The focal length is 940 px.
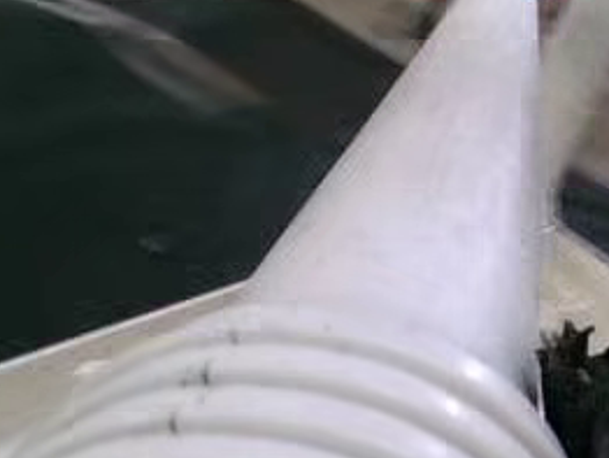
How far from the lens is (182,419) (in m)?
0.070

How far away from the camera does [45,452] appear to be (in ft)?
0.248

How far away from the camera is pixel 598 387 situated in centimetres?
8.0

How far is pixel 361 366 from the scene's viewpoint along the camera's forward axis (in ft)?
0.224

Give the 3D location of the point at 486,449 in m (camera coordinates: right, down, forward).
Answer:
(0.013, 0.016, 0.066)

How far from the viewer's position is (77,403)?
0.076m

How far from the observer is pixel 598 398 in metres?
0.079

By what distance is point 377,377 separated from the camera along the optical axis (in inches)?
2.66

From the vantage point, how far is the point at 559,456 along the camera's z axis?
0.070m

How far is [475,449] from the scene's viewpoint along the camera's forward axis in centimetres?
6.6
